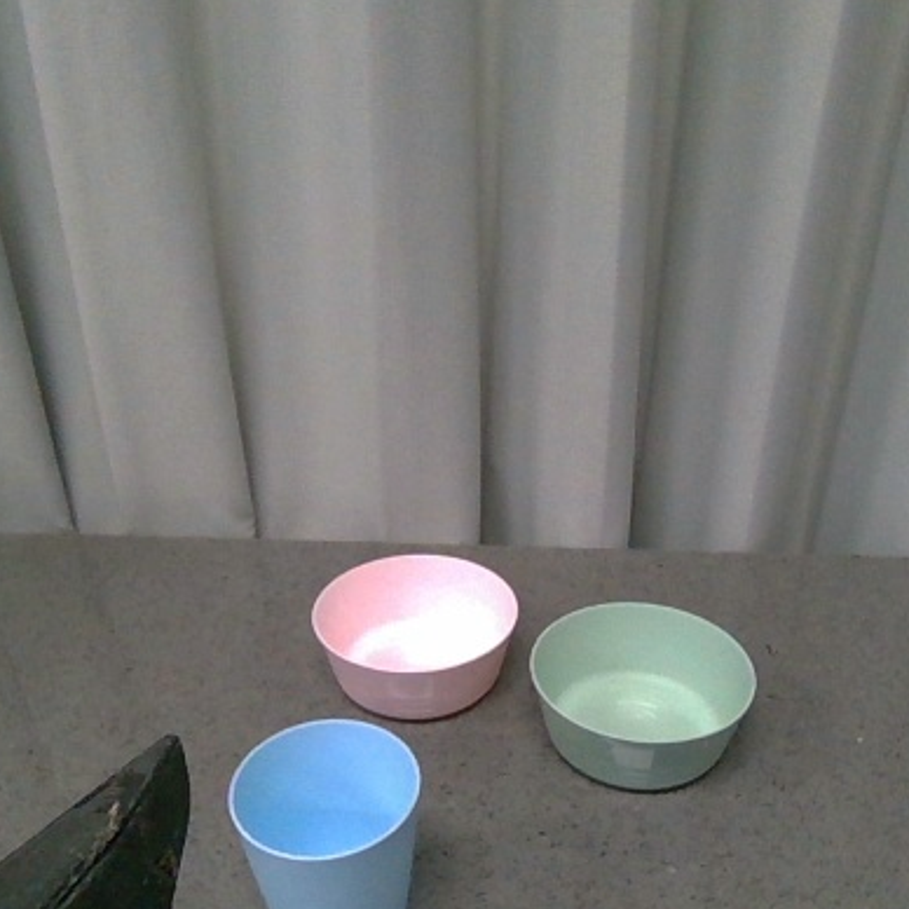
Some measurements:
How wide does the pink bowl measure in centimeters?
11.3
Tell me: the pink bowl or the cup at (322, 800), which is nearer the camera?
cup
